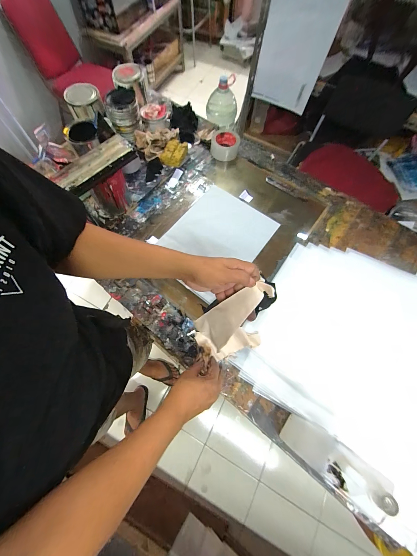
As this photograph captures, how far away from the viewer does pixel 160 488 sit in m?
1.074

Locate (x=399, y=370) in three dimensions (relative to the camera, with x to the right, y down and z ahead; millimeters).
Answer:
(484, 231, 602)

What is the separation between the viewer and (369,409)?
59.2 centimetres

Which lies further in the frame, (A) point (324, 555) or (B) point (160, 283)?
(A) point (324, 555)

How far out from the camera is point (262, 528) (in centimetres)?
111.1

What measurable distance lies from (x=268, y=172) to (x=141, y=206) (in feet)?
1.540

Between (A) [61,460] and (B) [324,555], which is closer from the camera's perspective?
(A) [61,460]

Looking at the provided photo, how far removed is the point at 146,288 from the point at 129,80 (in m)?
0.741

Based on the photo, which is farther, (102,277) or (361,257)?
(361,257)

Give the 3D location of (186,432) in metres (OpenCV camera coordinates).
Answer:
(-0.124, 0.821, 1.235)

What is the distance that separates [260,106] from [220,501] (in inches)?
83.42

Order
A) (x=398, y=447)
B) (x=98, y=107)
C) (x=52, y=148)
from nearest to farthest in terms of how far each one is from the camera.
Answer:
(x=398, y=447), (x=52, y=148), (x=98, y=107)

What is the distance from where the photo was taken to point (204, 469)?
1.153 m

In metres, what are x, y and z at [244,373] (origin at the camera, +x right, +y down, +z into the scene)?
(0.086, 0.234, 0.571)

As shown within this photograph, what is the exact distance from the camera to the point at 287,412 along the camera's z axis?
541 mm

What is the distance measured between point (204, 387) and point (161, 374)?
90.8 cm

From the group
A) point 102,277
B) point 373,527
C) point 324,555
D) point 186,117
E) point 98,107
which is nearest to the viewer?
point 102,277

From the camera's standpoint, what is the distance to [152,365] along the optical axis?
4.215 feet

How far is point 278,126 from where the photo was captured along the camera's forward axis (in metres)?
1.416

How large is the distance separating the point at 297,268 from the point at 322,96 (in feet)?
3.810

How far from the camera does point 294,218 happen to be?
75.6 centimetres

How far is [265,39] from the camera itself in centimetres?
105.5

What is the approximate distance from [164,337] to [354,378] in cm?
52.2
